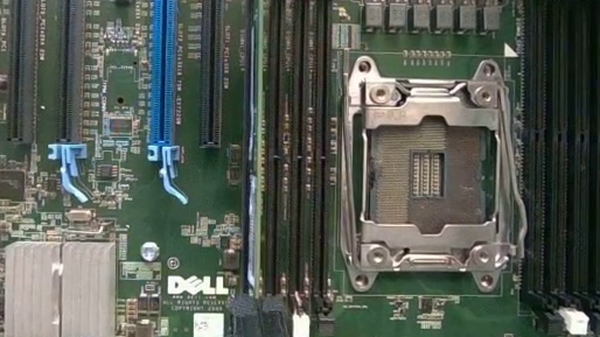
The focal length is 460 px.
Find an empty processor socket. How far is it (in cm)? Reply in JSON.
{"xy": [427, 163], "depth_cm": 20.3}
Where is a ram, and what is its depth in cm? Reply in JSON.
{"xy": [258, 135], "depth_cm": 19.1}
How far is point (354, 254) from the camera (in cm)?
20.0
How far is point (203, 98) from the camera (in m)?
0.200
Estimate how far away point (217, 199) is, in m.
0.203
